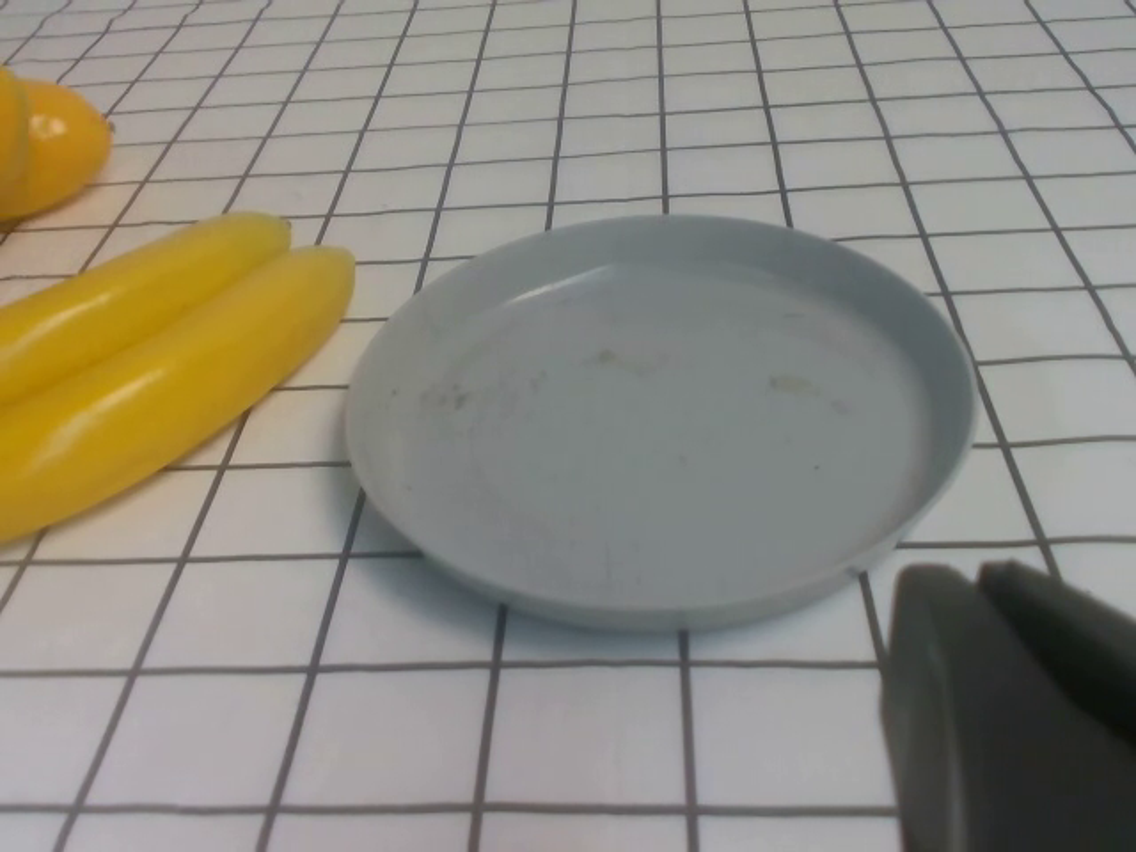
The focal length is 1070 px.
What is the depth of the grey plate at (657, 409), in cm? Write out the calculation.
Physical span ≈ 18.8 cm
Edge pixels: (347, 422), (971, 422)
Span in the image = 971 − 347 = 624 px
Depth = focal length × physical span / span in the image = 1070 × 18.8 / 624 = 32.2 cm
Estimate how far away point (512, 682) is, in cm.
28.0
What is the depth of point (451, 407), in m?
0.36
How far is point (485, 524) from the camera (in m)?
0.32
